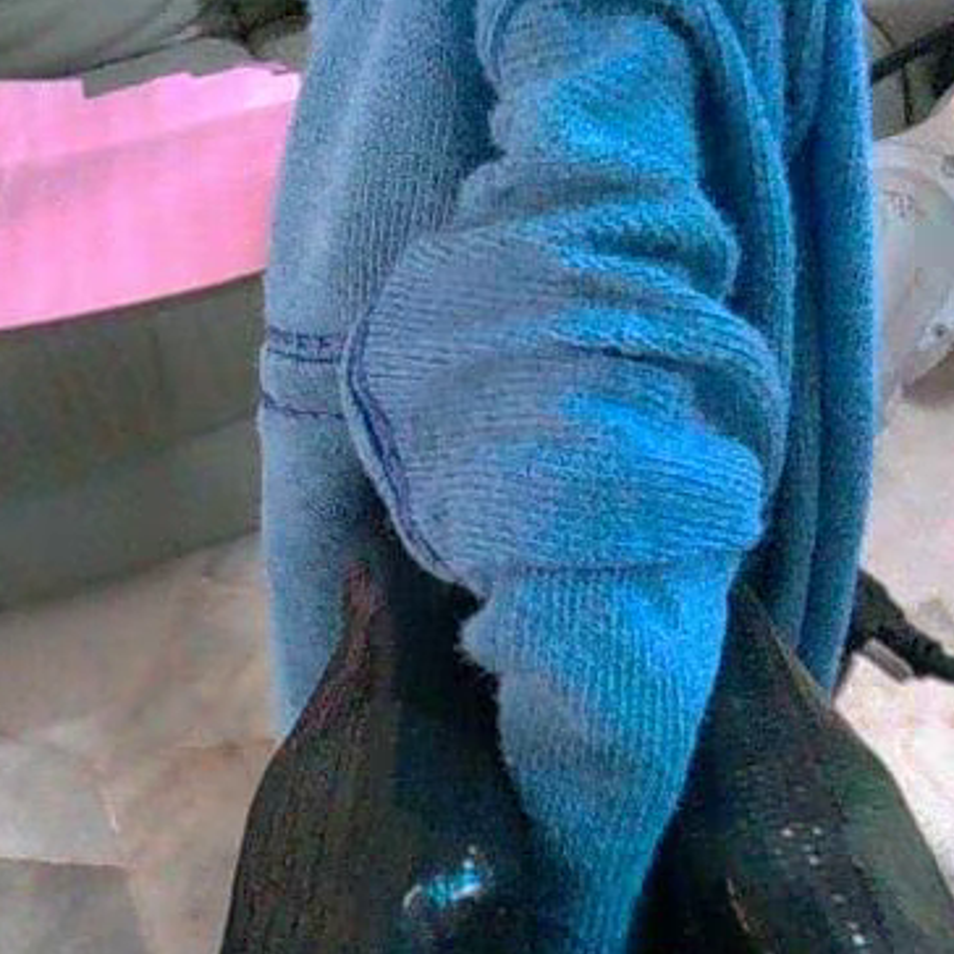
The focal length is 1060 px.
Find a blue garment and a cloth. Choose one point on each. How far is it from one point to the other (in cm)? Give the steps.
Blue garment: pixel (572, 268), depth ≈ 6.6 cm
Cloth: pixel (43, 203), depth ≈ 88.2 cm
Difference in the image plane ≈ 41.8 cm
Depth difference = 88.2 - 6.6 = 81.6 cm
Distance = √(difference in the image plane² + depth difference²) = √(41.8² + 81.6²) = 91.7 cm
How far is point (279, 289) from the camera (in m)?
0.112
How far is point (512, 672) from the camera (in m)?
0.060
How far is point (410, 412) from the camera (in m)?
0.072
